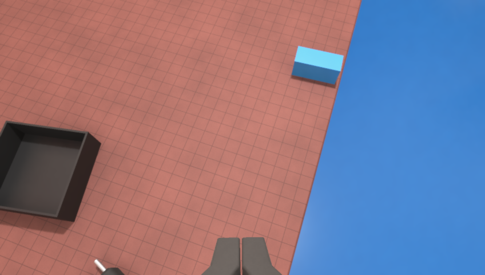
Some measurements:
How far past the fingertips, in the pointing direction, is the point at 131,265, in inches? The gripper's remaining advance to be level with the point at 131,265 is 5.3 inches.
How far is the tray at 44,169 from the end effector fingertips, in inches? The separation between the fingertips and the tray measures 12.1 inches.
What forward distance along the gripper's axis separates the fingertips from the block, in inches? Along where the gripper points, the separation between its tips and the block is 10.5 inches.
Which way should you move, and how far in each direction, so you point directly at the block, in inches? Centering the claw on the block means moving it 3.6 inches right and 1.3 inches up.
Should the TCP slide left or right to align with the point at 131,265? Relative to the gripper, the point at 131,265 is on the left.
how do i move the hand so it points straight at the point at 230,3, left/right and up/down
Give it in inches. In the plane normal to the approach direction, the tool must move to align with the point at 230,3 by 0.5 inches left and 3.8 inches up.
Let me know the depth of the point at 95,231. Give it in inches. Along the camera's viewing axis, the point at 95,231 is 13.1 inches out.
